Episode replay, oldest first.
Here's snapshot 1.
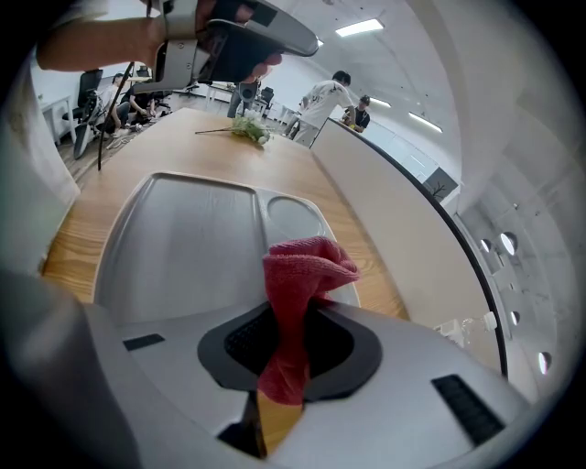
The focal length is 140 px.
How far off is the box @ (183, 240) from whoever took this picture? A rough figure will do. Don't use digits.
eleven centimetres
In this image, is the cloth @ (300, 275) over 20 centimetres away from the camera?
no
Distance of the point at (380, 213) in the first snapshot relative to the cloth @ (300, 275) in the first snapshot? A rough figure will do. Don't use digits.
fifty centimetres
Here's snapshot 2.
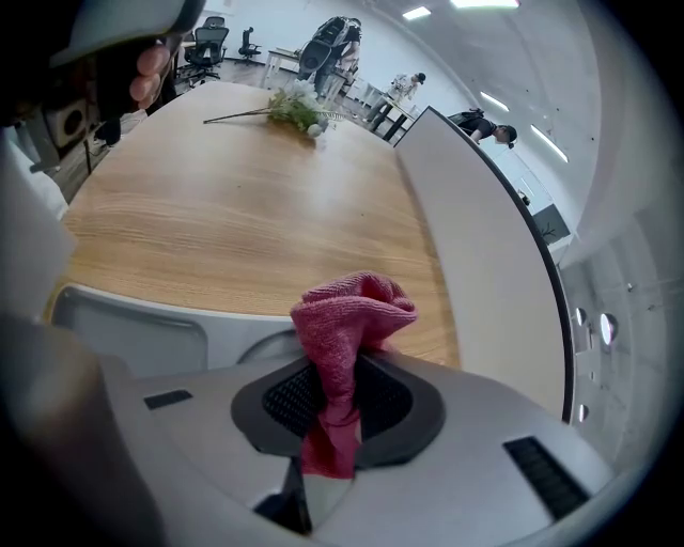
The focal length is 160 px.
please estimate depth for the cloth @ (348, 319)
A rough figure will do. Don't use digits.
eight centimetres
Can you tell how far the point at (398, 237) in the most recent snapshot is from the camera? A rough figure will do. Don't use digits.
thirty-five centimetres
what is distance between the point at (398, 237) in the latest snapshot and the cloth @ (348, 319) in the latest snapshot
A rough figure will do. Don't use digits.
thirty centimetres
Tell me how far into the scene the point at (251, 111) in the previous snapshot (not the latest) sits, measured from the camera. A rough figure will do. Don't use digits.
forty-six centimetres
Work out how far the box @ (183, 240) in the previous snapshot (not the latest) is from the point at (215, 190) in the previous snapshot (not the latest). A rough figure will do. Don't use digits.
eight centimetres
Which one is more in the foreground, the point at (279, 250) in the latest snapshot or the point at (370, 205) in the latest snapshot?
the point at (279, 250) in the latest snapshot
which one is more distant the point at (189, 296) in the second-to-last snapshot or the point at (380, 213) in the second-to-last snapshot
the point at (380, 213) in the second-to-last snapshot
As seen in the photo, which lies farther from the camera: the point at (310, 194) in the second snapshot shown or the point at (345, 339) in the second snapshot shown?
the point at (310, 194) in the second snapshot shown
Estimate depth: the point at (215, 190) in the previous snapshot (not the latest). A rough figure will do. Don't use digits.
sixteen centimetres
